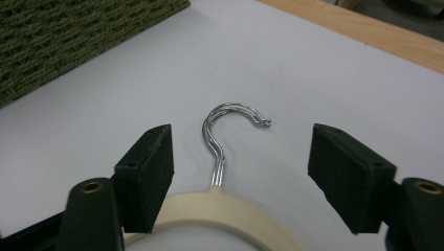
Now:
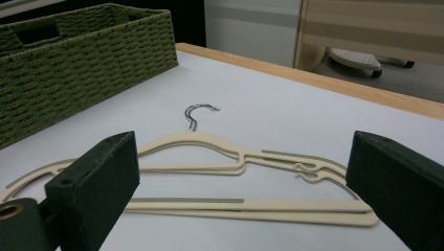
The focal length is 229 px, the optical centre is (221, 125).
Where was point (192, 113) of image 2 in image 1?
[216, 129]
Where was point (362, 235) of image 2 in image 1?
out of view
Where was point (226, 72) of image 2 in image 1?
[275, 29]
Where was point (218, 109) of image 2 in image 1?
[266, 122]
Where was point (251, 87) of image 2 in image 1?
[326, 69]
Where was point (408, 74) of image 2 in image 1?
out of view
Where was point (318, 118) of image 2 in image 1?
out of view
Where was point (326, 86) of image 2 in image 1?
out of view
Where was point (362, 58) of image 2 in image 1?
out of view
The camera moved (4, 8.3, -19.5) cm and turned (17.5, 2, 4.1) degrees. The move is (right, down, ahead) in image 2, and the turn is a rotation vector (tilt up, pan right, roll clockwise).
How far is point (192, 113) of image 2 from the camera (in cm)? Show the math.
In image 1: (216, 129)
Lens distortion: small
Corrected for the turn = (216, 129) rotated by (-17.5, -2, -4.1) degrees = (210, 202)
Shift in y = 202 − 113 = 89 px
Pixels from centre = 202 − 125 = 77 px
Depth = (focal length × move down − pixels from centre × move ahead) ÷ shift = (229 × 8.3 − 77 × (-19.5)) ÷ 89 = (1900.7 − (-1501.5)) ÷ 89 = 3402.2 ÷ 89 = 38.2 cm
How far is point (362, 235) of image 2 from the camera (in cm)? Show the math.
In image 1: out of view, so can't triangulate
Estimated depth ≈ 20.8 cm
